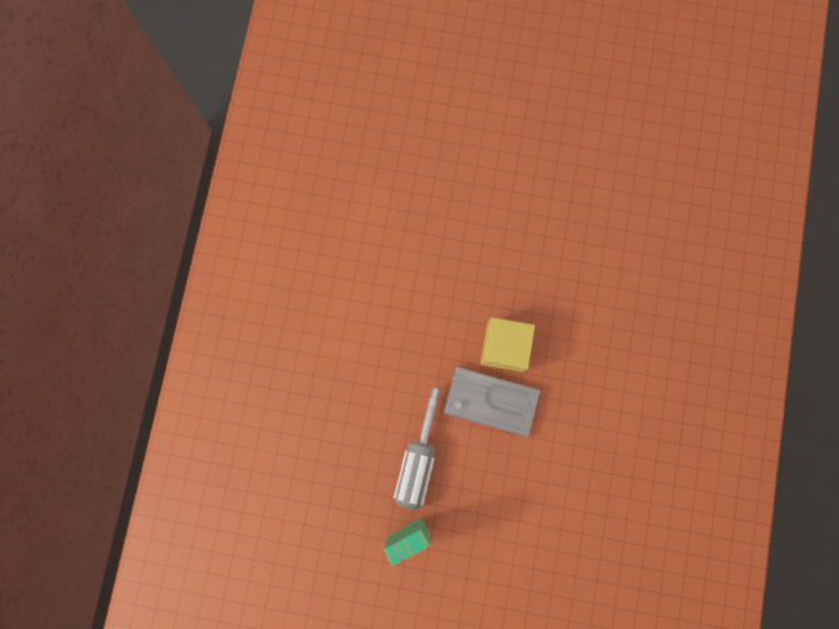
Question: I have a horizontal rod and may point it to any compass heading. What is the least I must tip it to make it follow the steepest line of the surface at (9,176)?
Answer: 90 degrees

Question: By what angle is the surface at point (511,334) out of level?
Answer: 0 degrees

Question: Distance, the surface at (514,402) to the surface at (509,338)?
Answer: 6.3 centimeters

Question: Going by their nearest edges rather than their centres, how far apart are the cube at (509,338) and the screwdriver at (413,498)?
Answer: 4.3 centimeters

